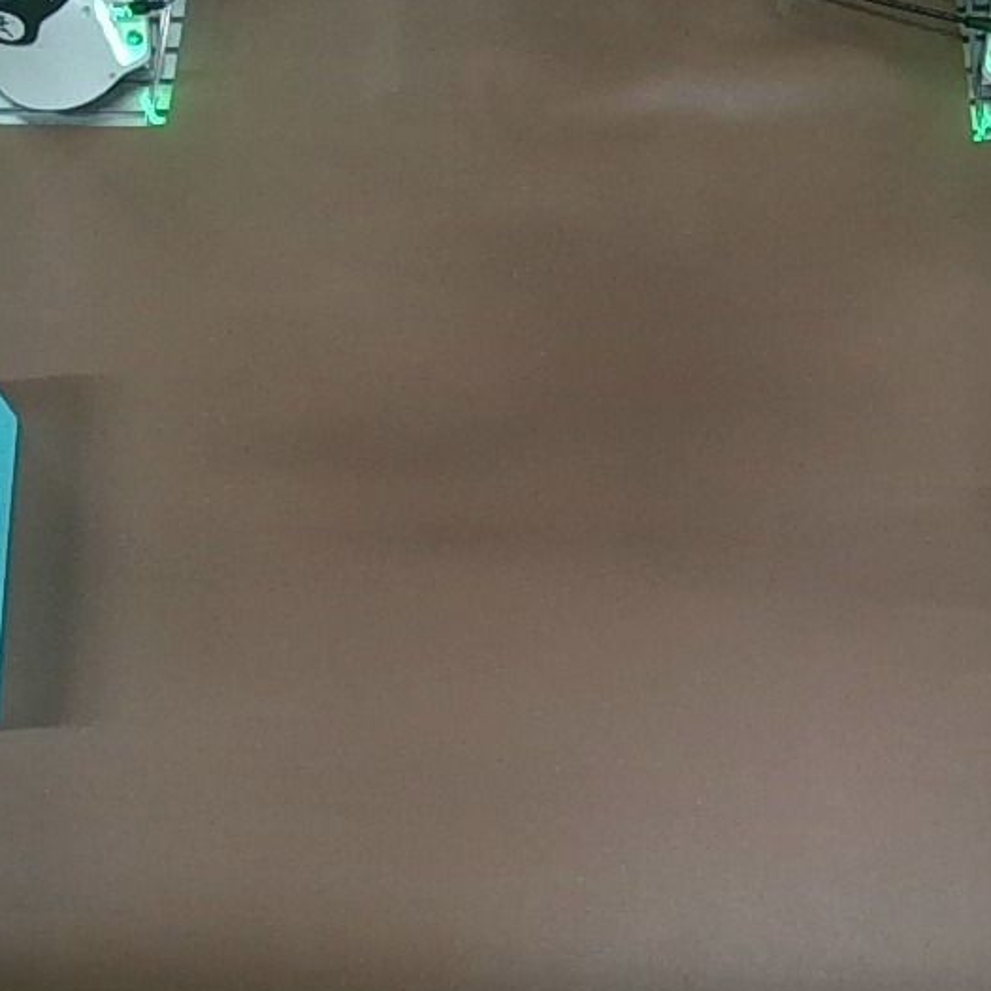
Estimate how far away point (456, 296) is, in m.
1.187
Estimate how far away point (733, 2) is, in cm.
126.9
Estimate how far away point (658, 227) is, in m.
1.207
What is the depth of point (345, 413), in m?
1.145
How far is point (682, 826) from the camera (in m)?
1.029
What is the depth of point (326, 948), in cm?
99.5
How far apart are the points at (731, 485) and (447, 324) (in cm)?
31.3
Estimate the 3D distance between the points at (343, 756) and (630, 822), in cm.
24.9
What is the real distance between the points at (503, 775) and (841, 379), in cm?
48.5
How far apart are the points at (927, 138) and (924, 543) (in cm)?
43.2
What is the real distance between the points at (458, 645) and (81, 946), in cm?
39.0
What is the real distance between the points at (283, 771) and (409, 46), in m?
0.745
